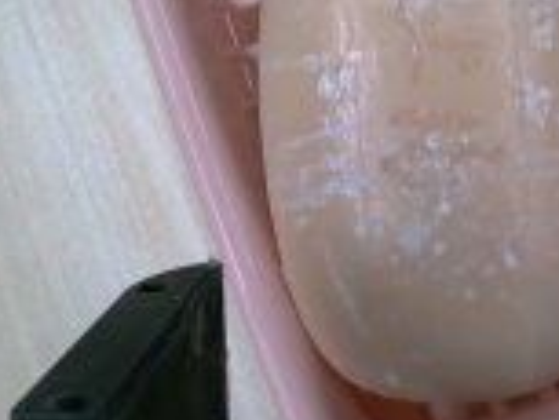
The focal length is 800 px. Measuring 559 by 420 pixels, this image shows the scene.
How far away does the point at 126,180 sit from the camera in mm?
172

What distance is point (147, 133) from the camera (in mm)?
171

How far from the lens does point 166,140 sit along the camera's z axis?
0.170 m

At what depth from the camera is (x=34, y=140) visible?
0.178 m

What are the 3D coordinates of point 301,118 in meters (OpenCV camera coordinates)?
(0.004, -0.013, 0.120)

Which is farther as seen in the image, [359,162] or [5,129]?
[5,129]

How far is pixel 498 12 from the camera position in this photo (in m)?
0.110

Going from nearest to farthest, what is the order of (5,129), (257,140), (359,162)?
1. (359,162)
2. (257,140)
3. (5,129)

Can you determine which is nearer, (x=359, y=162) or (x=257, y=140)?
(x=359, y=162)

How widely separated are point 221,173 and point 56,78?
6.2cm

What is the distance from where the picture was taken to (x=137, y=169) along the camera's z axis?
0.563 feet

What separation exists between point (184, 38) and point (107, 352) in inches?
2.77

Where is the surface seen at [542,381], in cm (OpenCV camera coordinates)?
(4.0, 2.6, 11.5)

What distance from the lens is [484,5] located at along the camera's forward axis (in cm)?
11.1

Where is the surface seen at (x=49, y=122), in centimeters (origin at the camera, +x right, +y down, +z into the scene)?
(-4.7, -1.8, 17.7)

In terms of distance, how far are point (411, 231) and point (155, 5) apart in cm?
5.8

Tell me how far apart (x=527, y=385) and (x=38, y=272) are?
108 millimetres

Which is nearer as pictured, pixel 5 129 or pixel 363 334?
pixel 363 334

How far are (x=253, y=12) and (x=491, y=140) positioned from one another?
0.173 ft

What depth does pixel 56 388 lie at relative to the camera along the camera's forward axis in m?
0.073

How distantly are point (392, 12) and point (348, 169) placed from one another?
23mm

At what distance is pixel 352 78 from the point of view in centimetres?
11.6

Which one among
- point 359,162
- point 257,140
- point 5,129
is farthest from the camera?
point 5,129
